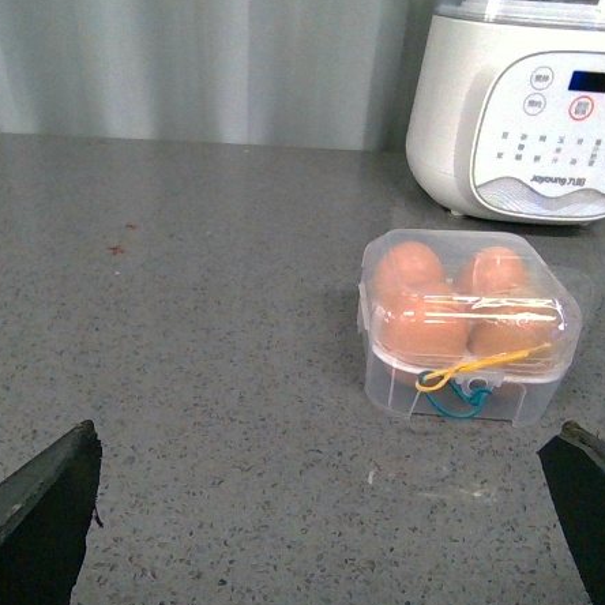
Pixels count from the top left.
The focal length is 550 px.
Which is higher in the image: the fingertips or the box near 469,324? the box near 469,324
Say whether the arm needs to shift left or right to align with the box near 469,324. right
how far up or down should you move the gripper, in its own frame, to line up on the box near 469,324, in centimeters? down by 5.4 cm
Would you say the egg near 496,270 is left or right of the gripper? right
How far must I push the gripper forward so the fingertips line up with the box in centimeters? 13.9 cm
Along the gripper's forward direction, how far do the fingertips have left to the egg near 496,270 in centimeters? 18.4 cm
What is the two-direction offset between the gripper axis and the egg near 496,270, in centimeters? right by 10.9 cm, then down by 4.7 cm
